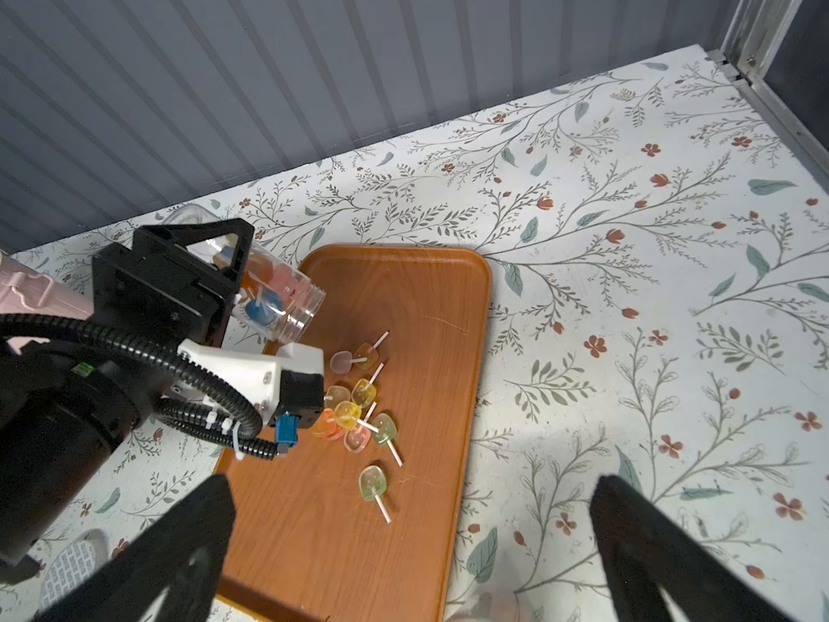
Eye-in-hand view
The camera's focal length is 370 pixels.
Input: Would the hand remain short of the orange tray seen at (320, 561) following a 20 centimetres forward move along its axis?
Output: no
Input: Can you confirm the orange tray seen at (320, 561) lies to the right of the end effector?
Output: no
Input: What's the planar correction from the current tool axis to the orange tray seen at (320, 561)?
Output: 7.5 centimetres to the left and 20.8 centimetres down
